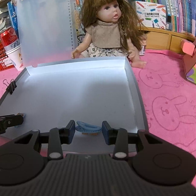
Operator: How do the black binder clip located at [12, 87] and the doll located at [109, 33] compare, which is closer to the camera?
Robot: The black binder clip
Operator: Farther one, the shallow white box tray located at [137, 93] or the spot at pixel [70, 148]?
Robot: The shallow white box tray located at [137, 93]
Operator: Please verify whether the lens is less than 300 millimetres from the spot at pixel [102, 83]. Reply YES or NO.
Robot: YES
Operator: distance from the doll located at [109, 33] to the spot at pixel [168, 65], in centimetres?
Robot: 20.4 centimetres
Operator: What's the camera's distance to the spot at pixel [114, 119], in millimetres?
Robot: 182 millimetres
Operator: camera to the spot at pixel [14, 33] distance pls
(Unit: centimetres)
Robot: 26.2 centimetres
